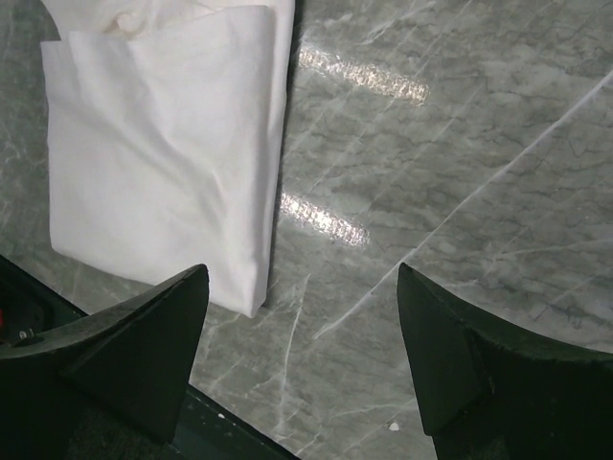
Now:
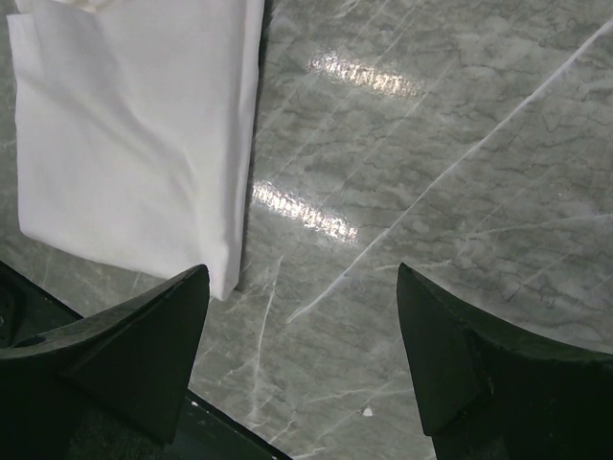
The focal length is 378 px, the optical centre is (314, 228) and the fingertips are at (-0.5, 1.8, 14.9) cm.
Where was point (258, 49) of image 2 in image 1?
[286, 75]
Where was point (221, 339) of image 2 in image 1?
[248, 354]
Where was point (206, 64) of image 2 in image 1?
[236, 90]
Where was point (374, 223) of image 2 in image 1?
[400, 243]
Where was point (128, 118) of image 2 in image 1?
[159, 141]
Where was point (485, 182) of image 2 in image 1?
[511, 205]
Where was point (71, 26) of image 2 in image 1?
[104, 53]
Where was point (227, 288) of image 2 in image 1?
[255, 305]
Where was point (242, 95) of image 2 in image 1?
[271, 119]
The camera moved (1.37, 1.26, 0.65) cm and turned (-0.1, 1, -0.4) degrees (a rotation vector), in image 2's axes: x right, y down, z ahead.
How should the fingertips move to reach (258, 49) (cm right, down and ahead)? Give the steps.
Same point in image 1: (286, 75)
Lens distortion: small
Corrected for the turn = (286, 75) rotated by (0.1, -1, 0.4) degrees = (280, 74)
Parallax in y = 74 - 49 = 25 px
Pixels from centre = 74 - 228 = -154 px
Depth = (focal length * move down - pixels from centre * move ahead) / parallax = (378 * 1.26 - (-154) * 0.65) / 25 = (476.28 - (-100.1)) / 25 = 576.38 / 25 = 23.1 cm
Right of the camera = (x - centre x) * depth / focal length = (258 - 314) * 23.1 / 378 = -3.4 cm
Down from the camera = (y - centre y) * depth / focal length = (49 - 228) * 23.1 / 378 = -10.9 cm
From the fingertips = (right, down, depth) - fingertips = (-3.4, -10.9, 23.1) - (-0.5, 1.8, 14.9) = (-2.9, -12.7, 8.2) cm
If I closed now, would that point be between the fingertips? no
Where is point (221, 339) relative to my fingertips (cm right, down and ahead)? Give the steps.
Same point in image 1: (248, 354)
Lens distortion: small
Corrected for the turn = (248, 354) rotated by (0.1, -1, 0.4) degrees = (240, 353)
Parallax in x = 240 - 221 = 19 px
Pixels from centre = 240 - 314 = -74 px
Depth = (focal length * move right - pixels from centre * move ahead) / parallax = (378 * 1.37 - (-74) * 0.65) / 19 = (517.86 - (-48.1)) / 19 = 565.96 / 19 = 29.8 cm
Right of the camera = (x - centre x) * depth / focal length = (221 - 314) * 29.8 / 378 = -7.3 cm
Down from the camera = (y - centre y) * depth / focal length = (339 - 228) * 29.8 / 378 = 8.8 cm
From the fingertips = (right, down, depth) - fingertips = (-7.3, 8.8, 29.8) - (-0.5, 1.8, 14.9) = (-6.8, 7.0, 14.9) cm
If I closed now, would that point be between the fingertips? no
